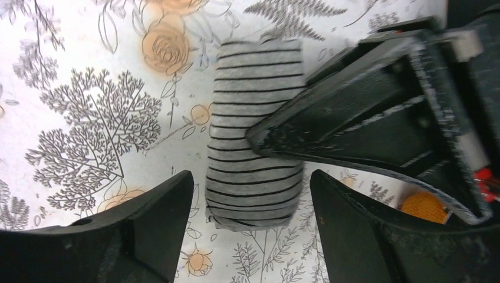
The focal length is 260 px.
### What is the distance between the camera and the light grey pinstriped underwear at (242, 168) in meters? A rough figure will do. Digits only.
0.14

